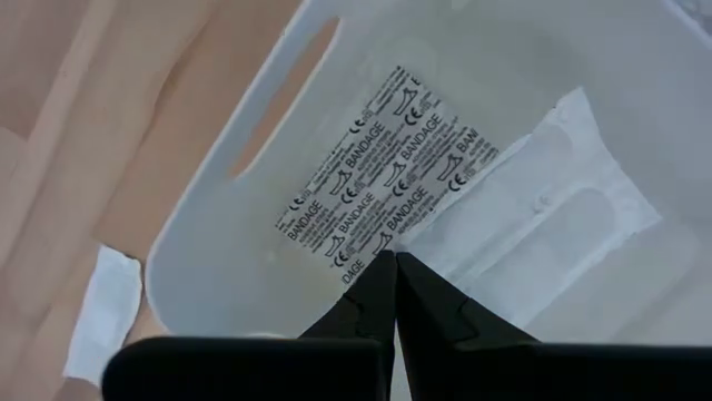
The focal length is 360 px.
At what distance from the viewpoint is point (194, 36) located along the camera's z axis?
0.16 meters

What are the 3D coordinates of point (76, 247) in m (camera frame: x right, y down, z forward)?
(-0.148, 0.023, 0.186)

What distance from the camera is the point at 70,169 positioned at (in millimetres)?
176

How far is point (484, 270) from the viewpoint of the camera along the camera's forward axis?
6.51 inches

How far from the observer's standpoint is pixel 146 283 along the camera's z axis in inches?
7.28

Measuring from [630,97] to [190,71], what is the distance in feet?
0.61

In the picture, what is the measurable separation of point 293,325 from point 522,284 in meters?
0.11

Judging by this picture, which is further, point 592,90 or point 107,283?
point 107,283

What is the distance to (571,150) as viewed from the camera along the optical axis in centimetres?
15.1

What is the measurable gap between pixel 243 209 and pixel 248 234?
0.01 metres

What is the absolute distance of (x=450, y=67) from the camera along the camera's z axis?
0.15 metres

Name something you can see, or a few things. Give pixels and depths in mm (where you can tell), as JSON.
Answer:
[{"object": "clear printed bandage sachet", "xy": [376, 177]}, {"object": "white flat sachet", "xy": [534, 233], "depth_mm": 160}]

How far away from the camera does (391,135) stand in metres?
0.16

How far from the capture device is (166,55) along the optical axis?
15.9 centimetres

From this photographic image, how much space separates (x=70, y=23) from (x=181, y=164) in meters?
0.08

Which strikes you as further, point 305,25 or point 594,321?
point 594,321

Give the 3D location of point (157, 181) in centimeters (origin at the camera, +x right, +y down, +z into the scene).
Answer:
(-9.8, -1.1, 17.5)
